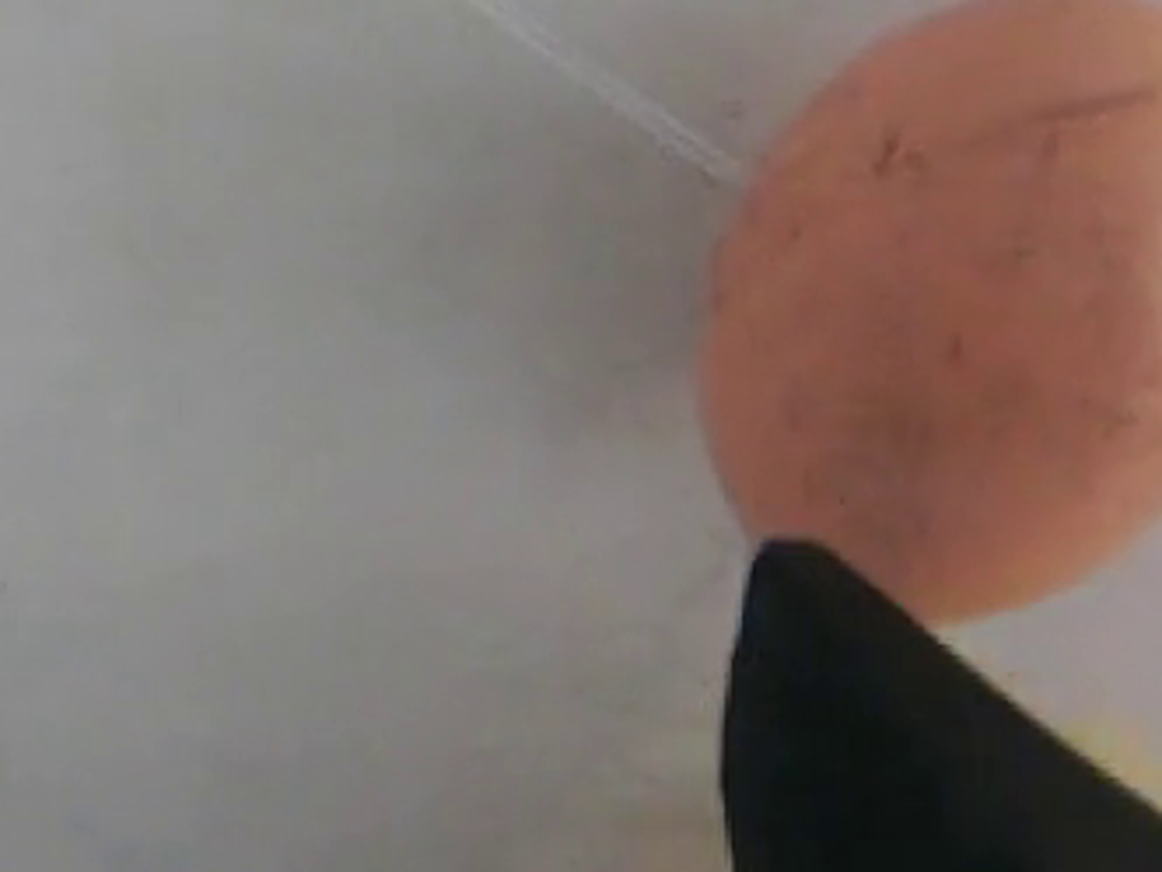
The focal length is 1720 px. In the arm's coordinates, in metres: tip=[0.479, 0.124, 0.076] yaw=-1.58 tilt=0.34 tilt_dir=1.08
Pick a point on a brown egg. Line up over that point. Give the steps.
Brown egg: pixel (992, 288)
Spot straight below the gripper: (512, 383)
Error right in the image ≈ 0.044 m
Error up in the image ≈ 0.024 m
Image right, in the arm's axes = (cos(yaw), sin(yaw)) = (cos(-1.58), sin(-1.58)) = (-0.009, -1.000)
Image up, in the arm's axes = (-sin(yaw), cos(yaw)) = (1.000, -0.009)
Move = error right × image right + error up × image up = 0.044 × (-0.009, -1.000) + 0.024 × (1.000, -0.009) = (0.024, -0.044) m
Goal = tip + move = (0.479, 0.124) + (0.024, -0.044) = (0.503, 0.080) m
Length of the move = √(0.024² + (-0.044)²) = 0.050 m
Lined up already (within 0.02 m)? 0.050 ≥ 0.02, so no
